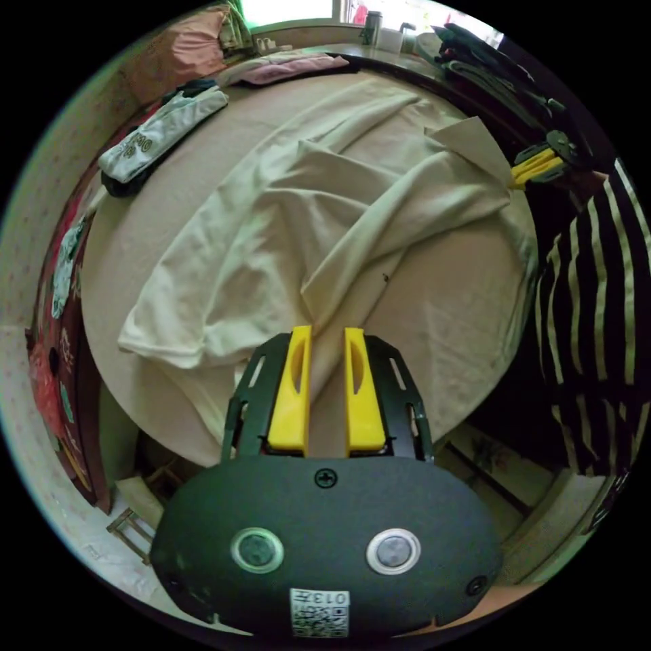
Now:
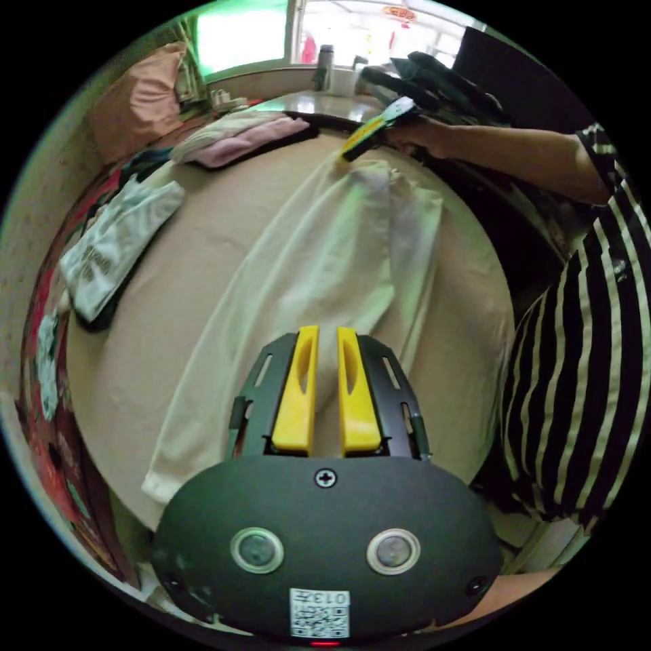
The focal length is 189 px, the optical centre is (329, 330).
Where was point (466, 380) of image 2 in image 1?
[483, 267]
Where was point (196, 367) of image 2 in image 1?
[207, 202]
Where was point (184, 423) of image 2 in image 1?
[177, 251]
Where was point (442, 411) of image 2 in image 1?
[454, 284]
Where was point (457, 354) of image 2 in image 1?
[473, 237]
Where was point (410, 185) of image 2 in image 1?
[439, 112]
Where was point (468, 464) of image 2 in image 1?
[481, 377]
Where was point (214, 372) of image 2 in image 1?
[222, 204]
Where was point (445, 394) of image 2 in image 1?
[459, 268]
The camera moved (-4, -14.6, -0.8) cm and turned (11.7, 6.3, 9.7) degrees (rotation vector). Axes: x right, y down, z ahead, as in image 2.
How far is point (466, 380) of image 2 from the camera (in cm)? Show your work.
Same point in image 1: (483, 267)
Lens distortion: too large to triangulate
Estimated depth ≈ 23.6 cm
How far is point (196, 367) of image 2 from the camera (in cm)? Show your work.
Same point in image 1: (207, 202)
Lens distortion: too large to triangulate
Estimated depth ≈ 20.2 cm
